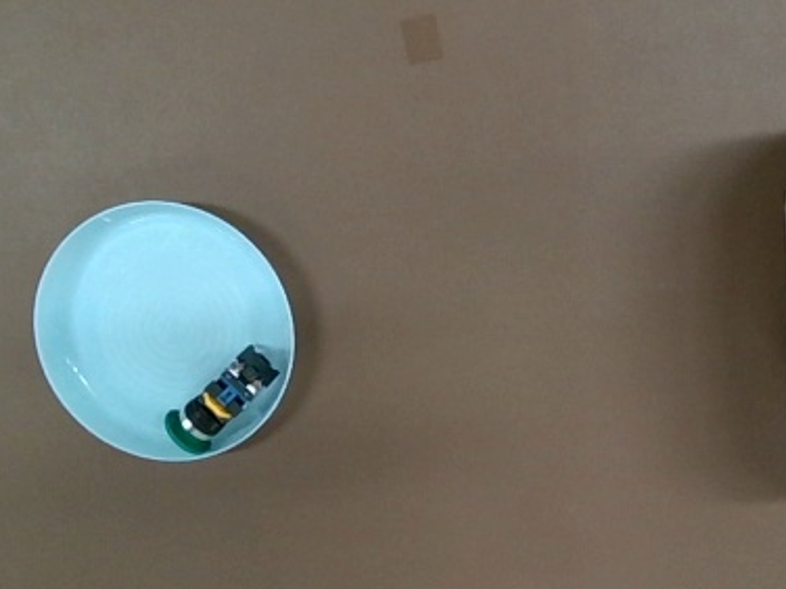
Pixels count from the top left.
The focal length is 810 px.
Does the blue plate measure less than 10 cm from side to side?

nope

